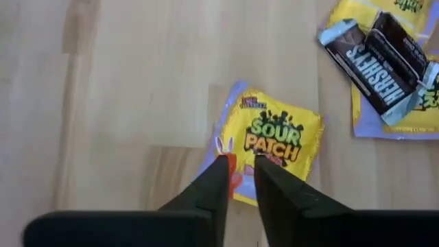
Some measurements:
1. What side-to-side motion aligns the claw with the yellow Sour Patch packet at (274, 141), in inches? Reply in plain English.
1.1 inches right.
